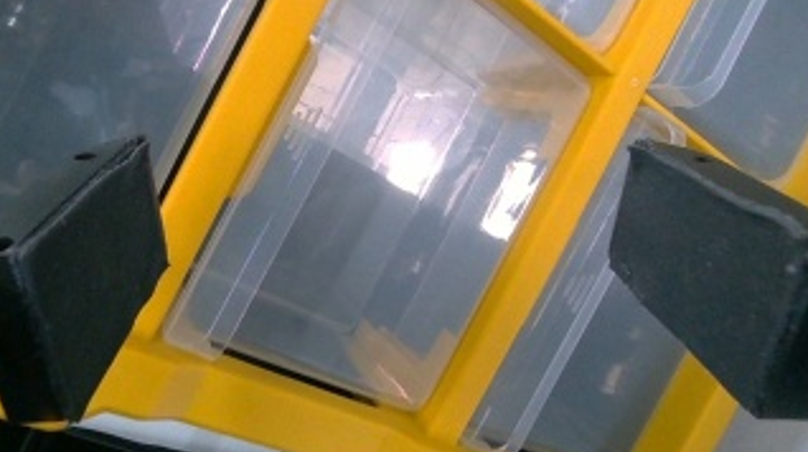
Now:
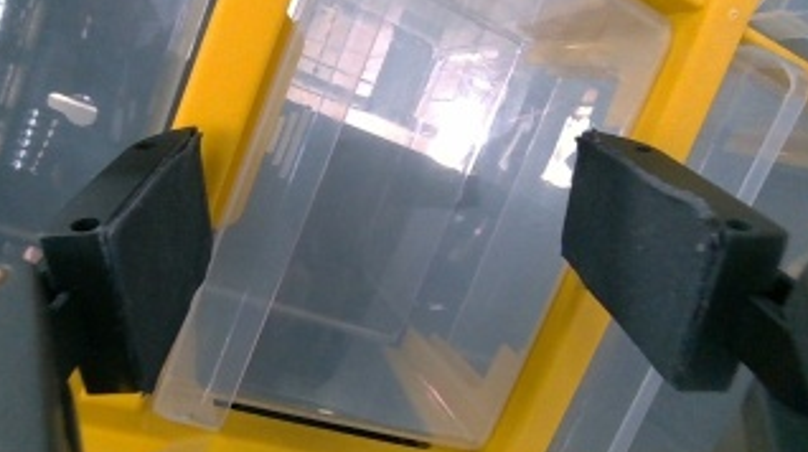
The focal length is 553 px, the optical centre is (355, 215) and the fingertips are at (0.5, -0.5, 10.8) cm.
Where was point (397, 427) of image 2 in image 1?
[352, 384]
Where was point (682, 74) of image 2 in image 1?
[594, 125]
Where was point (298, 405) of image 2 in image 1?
[278, 356]
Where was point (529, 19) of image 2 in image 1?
[485, 68]
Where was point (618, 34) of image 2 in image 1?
[553, 88]
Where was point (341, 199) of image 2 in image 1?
[310, 209]
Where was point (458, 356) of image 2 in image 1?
[402, 343]
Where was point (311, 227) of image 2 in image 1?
[295, 227]
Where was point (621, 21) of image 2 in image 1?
[555, 78]
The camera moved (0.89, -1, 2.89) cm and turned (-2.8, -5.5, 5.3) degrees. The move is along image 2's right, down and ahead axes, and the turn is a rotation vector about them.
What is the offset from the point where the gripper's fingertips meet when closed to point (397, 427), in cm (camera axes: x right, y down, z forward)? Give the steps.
Match in image 1: (352, 384)
Lens distortion: small
Without the rotation = (352, 384) rotated by (2.8, 5.5, -5.3) degrees = (419, 353)
Parallax in y = 353 - 427 = -74 px
Pixels from centre = 353 - 215 = 138 px
Depth = (focal length * move down - pixels from centre * move ahead) / parallax = (553 * (-1) - 138 * 2.89) / (-74) = (-553 - 398.82) / (-74) = -951.82 / (-74) = 12.9 cm
Right of the camera = (x - centre x) * depth / focal length = (397 - 355) * 12.9 / 553 = 1.0 cm
Down from the camera = (y - centre y) * depth / focal length = (427 - 215) * 12.9 / 553 = 4.9 cm
From the fingertips = (right, down, depth) - fingertips = (1.0, 4.9, 12.9) - (0.5, -0.5, 10.8) = (0.5, 5.4, 2.1) cm
Between the fingers? no
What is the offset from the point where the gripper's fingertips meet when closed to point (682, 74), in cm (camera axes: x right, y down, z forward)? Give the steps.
Match in image 1: (594, 125)
Lens distortion: small
Without the rotation = (594, 125) rotated by (2.8, 5.5, -5.3) degrees = (651, 66)
Parallax in x = 651 - 682 = -31 px
Pixels from centre = 651 - 355 = 296 px
Depth = (focal length * move right - pixels from centre * move ahead) / parallax = (553 * 0.89 - 296 * 2.89) / (-31) = (492.17 - 855.44) / (-31) = -363.27 / (-31) = 11.7 cm
Right of the camera = (x - centre x) * depth / focal length = (682 - 355) * 11.7 / 553 = 6.9 cm
Down from the camera = (y - centre y) * depth / focal length = (74 - 215) * 11.7 / 553 = -3.0 cm
From the fingertips = (right, down, depth) - fingertips = (6.9, -3.0, 11.7) - (0.5, -0.5, 10.8) = (6.4, -2.5, 0.9) cm
Between the fingers? no
